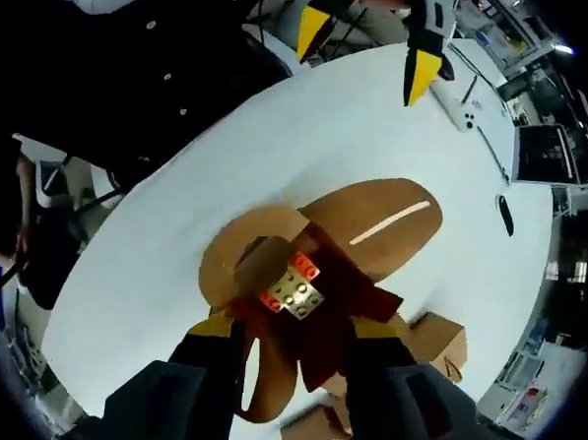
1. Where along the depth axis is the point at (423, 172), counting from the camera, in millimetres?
It's 277 millimetres away.
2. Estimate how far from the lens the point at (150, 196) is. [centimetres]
Somewhere near 21.9 centimetres.
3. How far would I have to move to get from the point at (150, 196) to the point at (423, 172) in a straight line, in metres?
That's roughly 0.395 metres.
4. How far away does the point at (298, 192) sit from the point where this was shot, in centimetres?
About 24.7 centimetres from the camera.
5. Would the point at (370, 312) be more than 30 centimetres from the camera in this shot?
No.
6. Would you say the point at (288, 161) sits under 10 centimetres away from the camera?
No.
